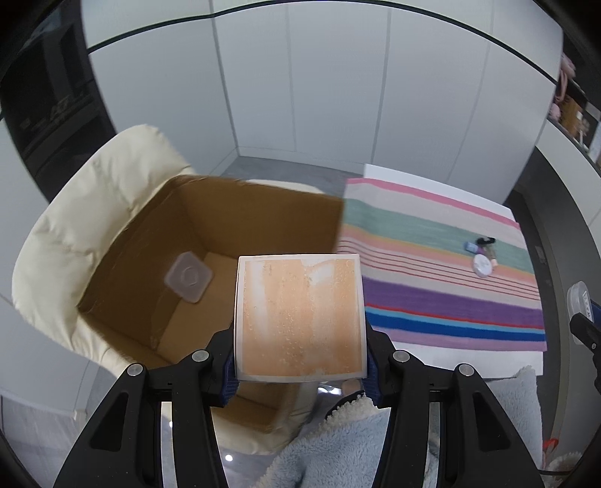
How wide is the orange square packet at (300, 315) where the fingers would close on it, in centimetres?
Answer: Approx. 5.1 cm.
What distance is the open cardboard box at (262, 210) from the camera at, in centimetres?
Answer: Approx. 35.2 cm.
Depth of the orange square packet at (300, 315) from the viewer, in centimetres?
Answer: Approx. 8.5 cm.
